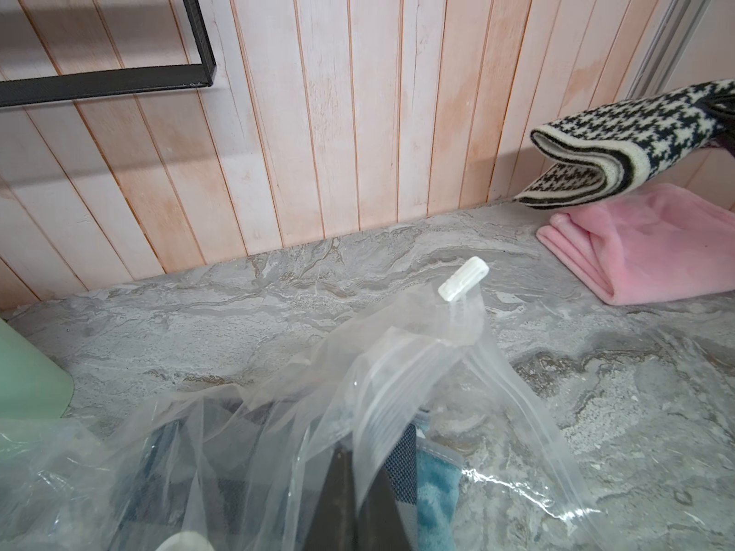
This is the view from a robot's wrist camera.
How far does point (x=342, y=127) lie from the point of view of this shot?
~0.47m
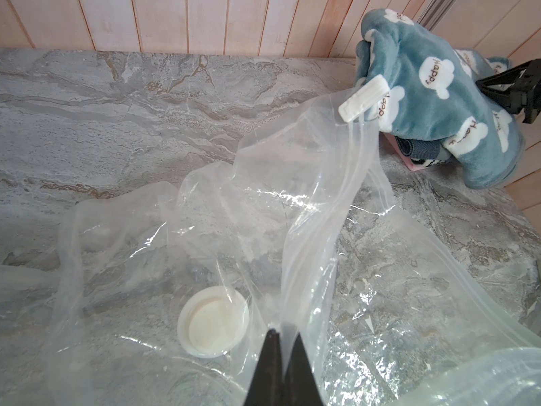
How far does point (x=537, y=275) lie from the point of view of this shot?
~0.41m
